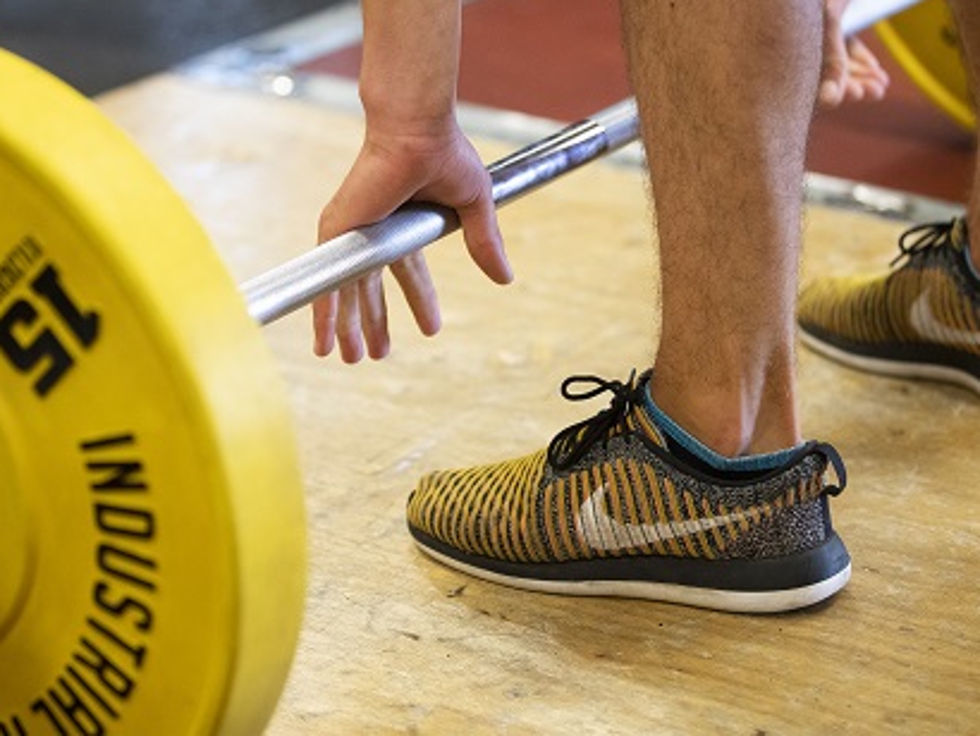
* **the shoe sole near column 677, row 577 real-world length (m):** 0.29
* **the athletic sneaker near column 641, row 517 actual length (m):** 0.29
